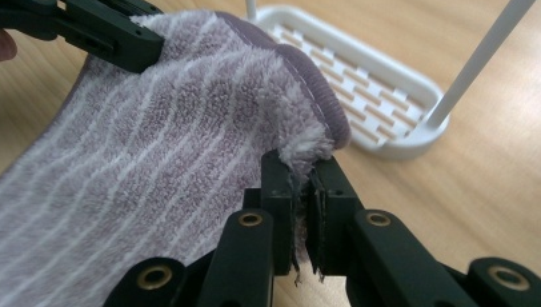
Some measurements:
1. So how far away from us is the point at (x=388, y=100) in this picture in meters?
0.200 m
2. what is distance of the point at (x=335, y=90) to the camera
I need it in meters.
0.206 m
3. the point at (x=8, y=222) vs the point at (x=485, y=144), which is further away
the point at (x=485, y=144)
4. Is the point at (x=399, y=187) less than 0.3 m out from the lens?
yes
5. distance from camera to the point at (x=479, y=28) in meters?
0.240 m
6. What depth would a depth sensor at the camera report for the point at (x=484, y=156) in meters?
0.179 m
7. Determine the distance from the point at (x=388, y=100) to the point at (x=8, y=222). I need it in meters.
0.234 m
